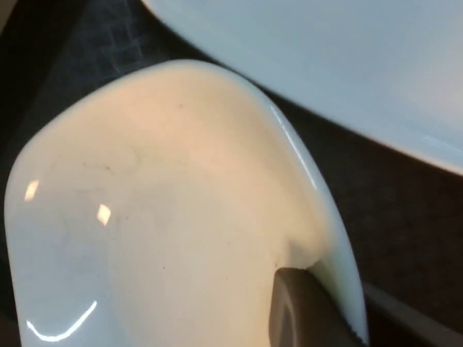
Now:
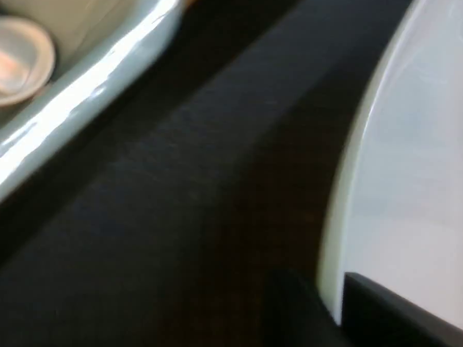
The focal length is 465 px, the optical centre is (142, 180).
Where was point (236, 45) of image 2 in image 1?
out of view
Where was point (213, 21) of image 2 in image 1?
out of view
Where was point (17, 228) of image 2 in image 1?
[36, 61]
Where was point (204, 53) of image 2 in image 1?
out of view
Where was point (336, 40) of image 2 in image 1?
out of view
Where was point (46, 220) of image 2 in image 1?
[60, 47]
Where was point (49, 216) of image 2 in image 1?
[62, 42]
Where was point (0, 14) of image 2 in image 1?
out of view
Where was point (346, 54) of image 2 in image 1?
out of view
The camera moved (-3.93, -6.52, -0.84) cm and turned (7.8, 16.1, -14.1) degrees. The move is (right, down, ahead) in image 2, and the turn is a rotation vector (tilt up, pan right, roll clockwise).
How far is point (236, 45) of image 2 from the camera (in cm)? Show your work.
Same point in image 1: out of view, so can't triangulate
Depth by eye: about 23.4 cm
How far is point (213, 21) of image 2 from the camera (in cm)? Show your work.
Same point in image 1: out of view, so can't triangulate
Depth by eye: about 23.1 cm
